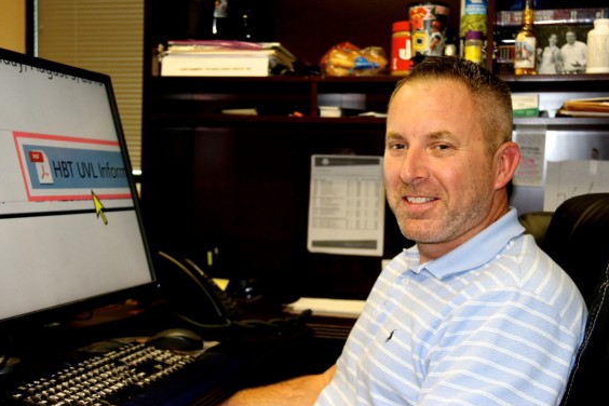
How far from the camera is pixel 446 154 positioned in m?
1.23

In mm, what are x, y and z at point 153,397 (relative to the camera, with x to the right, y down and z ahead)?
(-244, 316, 1160)

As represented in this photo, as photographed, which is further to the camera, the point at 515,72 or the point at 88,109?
the point at 515,72

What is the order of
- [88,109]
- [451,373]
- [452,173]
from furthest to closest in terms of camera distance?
[88,109] > [452,173] > [451,373]

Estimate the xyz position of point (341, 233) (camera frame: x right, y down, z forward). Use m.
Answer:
(0.13, 0.11, 2.54)

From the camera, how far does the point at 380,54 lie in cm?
232

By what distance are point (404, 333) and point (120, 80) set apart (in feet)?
6.32

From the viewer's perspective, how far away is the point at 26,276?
128cm

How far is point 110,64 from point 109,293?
150 centimetres

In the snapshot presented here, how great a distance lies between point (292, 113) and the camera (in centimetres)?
239

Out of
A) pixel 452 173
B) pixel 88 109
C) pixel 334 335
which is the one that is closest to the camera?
pixel 452 173

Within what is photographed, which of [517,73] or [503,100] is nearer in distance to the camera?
[503,100]

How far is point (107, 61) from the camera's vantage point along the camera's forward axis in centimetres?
277

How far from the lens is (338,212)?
8.33 ft

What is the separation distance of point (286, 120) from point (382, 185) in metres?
0.45

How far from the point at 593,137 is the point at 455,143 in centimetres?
131

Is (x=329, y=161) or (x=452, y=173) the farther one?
(x=329, y=161)

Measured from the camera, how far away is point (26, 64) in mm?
1350

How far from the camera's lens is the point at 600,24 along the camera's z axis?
2.05 meters

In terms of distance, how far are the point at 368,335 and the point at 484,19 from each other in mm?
1177

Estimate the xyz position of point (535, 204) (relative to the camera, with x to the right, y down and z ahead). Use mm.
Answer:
(766, 5, 2376)

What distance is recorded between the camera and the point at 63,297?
1.37m

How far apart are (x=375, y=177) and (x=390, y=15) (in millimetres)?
567
